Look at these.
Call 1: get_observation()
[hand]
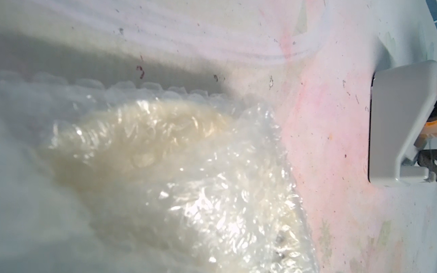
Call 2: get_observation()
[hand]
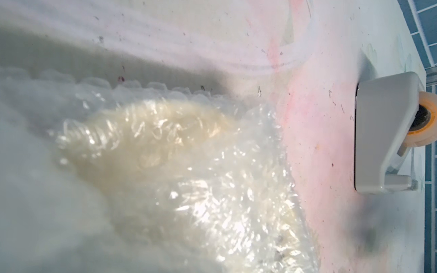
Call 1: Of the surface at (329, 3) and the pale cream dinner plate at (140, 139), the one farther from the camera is the surface at (329, 3).
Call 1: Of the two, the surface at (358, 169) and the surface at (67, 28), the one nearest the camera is the surface at (67, 28).
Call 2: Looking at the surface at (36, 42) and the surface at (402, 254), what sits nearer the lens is the surface at (36, 42).
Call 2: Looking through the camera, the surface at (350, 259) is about 22.7 centimetres away.
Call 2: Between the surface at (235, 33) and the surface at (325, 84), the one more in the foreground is the surface at (235, 33).
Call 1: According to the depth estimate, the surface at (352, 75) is 22.7 centimetres from the camera.
